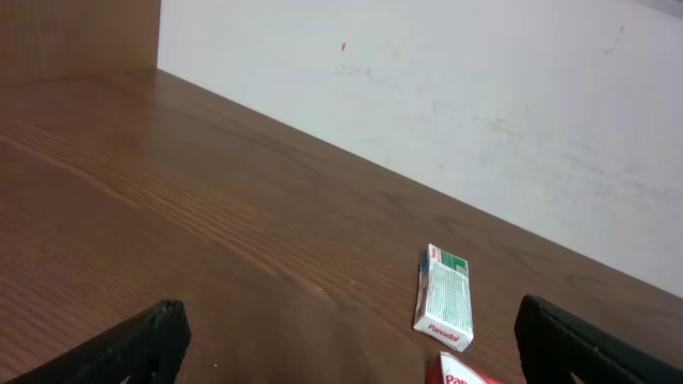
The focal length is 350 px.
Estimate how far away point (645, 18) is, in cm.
44.7
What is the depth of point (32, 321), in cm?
22.9
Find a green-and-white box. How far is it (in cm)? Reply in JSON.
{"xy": [444, 307], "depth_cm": 32.4}
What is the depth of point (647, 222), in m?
0.545
